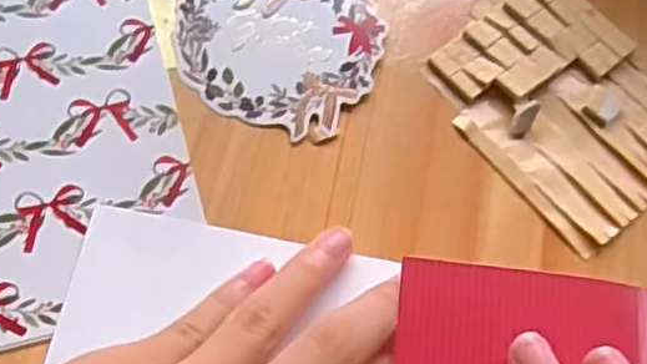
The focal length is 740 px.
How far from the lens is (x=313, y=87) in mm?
240

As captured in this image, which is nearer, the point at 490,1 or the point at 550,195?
the point at 550,195

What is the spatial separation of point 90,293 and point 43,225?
1.01 inches

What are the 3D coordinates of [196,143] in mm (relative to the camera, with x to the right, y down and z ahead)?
(-40, -12, 229)

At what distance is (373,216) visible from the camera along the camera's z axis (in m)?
0.225

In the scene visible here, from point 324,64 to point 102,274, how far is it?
0.320 feet

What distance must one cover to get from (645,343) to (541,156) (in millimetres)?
64

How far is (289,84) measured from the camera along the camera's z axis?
240 millimetres

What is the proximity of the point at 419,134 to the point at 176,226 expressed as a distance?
3.24 inches

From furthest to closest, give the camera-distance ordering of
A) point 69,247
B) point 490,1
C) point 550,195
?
1. point 490,1
2. point 550,195
3. point 69,247

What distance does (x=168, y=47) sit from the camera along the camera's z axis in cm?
24.3

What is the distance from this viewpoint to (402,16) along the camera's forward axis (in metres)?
0.259

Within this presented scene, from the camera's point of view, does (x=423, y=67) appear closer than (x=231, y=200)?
No

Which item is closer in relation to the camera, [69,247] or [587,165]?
[69,247]

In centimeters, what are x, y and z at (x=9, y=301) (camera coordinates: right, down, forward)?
(-8.7, 3.3, 20.2)

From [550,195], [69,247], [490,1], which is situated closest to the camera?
[69,247]

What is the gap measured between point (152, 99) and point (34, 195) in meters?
0.047

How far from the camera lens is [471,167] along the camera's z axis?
23.5cm

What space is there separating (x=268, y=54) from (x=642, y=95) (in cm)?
12.6

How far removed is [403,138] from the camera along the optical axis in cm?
23.8

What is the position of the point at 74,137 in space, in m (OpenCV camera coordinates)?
(-0.077, -0.014, 0.226)

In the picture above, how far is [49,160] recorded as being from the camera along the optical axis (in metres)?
0.222

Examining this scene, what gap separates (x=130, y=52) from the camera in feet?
0.788
